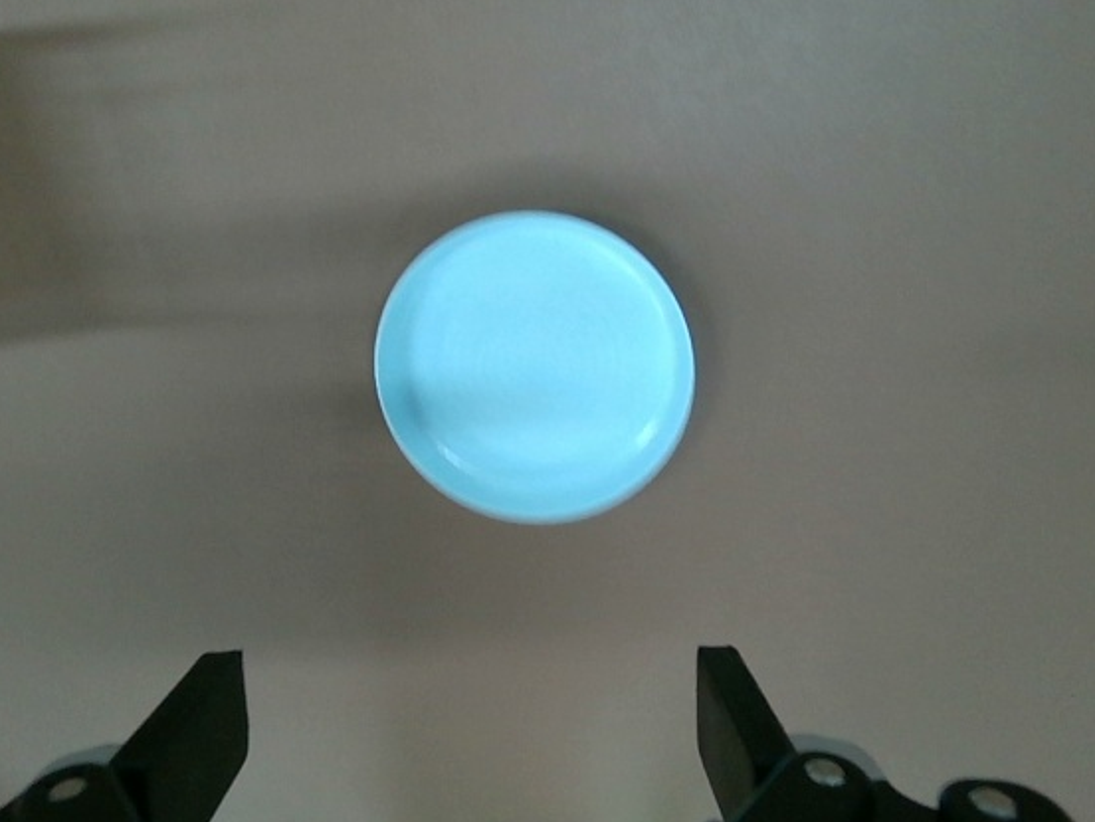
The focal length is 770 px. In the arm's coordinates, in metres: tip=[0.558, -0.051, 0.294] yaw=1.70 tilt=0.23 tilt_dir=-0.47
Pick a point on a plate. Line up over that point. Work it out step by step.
Plate: at (535, 369)
Spot straight below the gripper: (564, 332)
Offset right in the image ≈ -0.017 m
Offset up in the image ≈ -0.023 m
Image right, in the arm's axes = (cos(yaw), sin(yaw)) = (cos(1.70), sin(1.70)) = (-0.129, 0.992)
Image up, in the arm's axes = (-sin(yaw), cos(yaw)) = (-0.992, -0.129)
Move = offset right × image right + offset up × image up = -0.017 × (-0.129, 0.992) + (-0.023) × (-0.992, -0.129) = (0.025, -0.014) m
New position = tip + move = (0.558, -0.051) + (0.025, -0.014) = (0.583, -0.065) m
Distance to move = √(0.025² + (-0.014)²) = 0.029 m
Lined up before moving (within 0.02 m)? 0.029 ≥ 0.02, so no
